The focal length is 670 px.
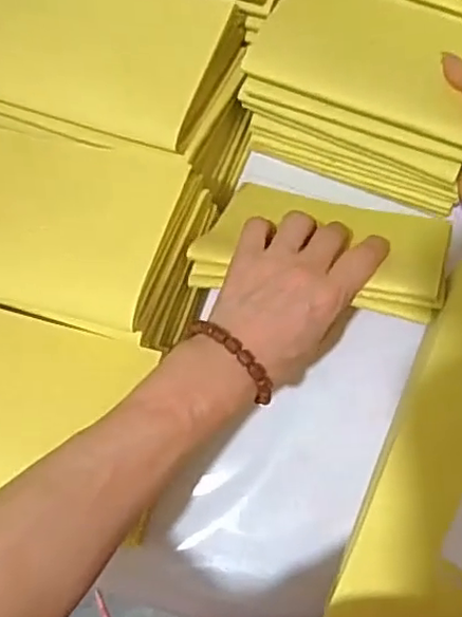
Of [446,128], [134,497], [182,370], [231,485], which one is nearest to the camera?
[134,497]

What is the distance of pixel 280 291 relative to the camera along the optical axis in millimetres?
382

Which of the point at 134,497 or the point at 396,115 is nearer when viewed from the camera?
the point at 134,497

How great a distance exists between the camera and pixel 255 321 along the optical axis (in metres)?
0.381

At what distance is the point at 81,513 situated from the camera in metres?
0.316

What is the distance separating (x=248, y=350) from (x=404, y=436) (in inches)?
3.91

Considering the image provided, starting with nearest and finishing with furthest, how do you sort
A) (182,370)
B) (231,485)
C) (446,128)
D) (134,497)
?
(134,497)
(182,370)
(446,128)
(231,485)

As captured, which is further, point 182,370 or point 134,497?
point 182,370

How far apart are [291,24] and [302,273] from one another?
0.628ft

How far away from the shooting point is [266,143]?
0.512 m

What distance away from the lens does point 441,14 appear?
0.464 m

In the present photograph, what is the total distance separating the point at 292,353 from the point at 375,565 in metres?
0.124

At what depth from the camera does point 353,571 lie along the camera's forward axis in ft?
1.129

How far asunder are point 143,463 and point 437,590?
16.7 centimetres

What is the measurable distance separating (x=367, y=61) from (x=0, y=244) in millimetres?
282

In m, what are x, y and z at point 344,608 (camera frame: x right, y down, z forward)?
(0.059, 0.157, 0.339)

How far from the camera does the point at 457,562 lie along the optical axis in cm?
33.8

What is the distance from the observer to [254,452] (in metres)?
0.484

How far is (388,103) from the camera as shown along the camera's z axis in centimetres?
44.1

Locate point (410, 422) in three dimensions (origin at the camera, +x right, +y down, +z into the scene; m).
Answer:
(0.099, 0.063, 0.354)

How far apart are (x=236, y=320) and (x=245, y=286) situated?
0.81 inches

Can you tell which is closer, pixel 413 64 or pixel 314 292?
pixel 314 292

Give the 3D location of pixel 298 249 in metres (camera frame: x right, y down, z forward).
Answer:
(0.042, -0.035, 0.402)
